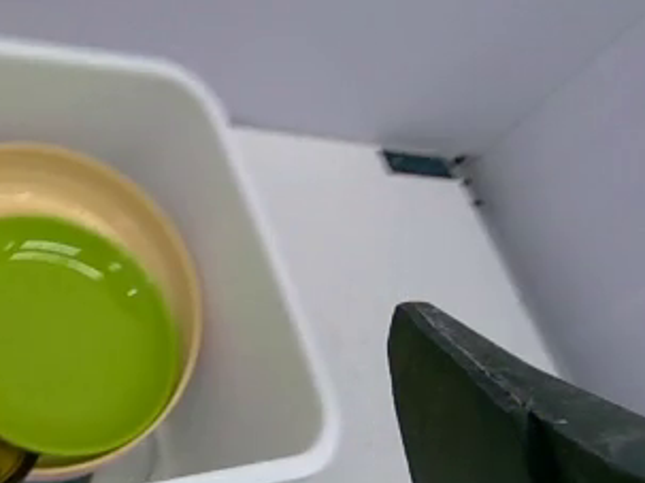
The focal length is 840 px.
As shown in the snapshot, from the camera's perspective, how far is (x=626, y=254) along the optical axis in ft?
2.98

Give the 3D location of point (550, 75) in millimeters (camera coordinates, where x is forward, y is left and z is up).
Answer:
(944, -241, 179)

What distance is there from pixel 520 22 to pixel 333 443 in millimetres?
539

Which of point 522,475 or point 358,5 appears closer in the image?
point 522,475

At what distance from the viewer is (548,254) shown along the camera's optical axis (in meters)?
0.97

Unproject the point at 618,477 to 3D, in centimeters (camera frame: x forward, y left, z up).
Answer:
(7.6, -2.5, -2.0)

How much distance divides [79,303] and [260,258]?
0.358 ft

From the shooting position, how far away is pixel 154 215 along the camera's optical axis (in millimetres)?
520

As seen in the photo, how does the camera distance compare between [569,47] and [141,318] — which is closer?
[141,318]

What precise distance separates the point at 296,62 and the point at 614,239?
1.275ft

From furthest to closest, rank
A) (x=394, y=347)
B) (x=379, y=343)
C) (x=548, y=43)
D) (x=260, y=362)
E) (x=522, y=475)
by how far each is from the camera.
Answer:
(x=548, y=43) → (x=379, y=343) → (x=260, y=362) → (x=394, y=347) → (x=522, y=475)

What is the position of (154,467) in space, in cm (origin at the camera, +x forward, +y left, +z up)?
(54.3, 11.1, -14.9)

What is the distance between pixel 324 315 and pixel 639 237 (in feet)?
1.19

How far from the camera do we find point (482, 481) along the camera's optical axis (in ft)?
0.35

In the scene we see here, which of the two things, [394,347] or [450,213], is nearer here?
[394,347]

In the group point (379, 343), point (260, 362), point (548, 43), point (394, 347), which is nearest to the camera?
point (394, 347)

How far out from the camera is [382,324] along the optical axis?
77.4cm

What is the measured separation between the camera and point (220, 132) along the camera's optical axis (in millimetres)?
525

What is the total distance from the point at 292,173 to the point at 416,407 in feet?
2.26

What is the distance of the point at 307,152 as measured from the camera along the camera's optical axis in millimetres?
853

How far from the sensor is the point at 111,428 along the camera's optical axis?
0.44 meters

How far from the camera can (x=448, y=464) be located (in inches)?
4.78

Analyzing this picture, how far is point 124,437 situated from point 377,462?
28.9 cm
